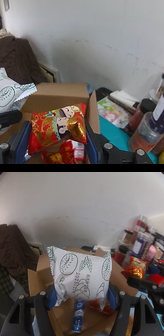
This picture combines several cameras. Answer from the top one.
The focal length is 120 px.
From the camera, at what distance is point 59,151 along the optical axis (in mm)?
238

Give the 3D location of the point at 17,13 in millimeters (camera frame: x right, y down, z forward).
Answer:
(-760, -914, 1108)

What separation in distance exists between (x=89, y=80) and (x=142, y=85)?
0.315 meters

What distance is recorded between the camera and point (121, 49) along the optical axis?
0.449 metres

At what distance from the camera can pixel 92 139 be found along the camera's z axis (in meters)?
0.082

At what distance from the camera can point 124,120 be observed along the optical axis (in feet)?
1.266

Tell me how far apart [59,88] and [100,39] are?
29.7cm

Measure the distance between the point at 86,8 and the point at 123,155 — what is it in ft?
1.896

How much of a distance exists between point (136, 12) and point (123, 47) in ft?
0.518

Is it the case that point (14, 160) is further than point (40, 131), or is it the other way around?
point (40, 131)

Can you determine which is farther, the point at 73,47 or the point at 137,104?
the point at 73,47

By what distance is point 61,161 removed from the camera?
0.709 ft

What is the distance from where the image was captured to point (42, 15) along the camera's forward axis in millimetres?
756

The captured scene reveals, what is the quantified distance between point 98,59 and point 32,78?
53.9 cm

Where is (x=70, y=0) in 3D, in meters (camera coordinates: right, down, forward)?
(-0.038, -0.451, 0.522)

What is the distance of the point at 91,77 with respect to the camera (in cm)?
64.2

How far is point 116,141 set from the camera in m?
0.313

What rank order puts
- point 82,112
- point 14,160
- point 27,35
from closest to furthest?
point 14,160
point 82,112
point 27,35

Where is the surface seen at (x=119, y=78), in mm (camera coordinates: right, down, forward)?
(174, -17, 506)

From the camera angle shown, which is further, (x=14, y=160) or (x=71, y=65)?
(x=71, y=65)

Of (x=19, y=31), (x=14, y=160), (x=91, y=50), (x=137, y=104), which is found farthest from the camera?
(x=19, y=31)

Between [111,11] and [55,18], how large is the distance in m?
0.421

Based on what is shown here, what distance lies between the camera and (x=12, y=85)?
4.68 inches
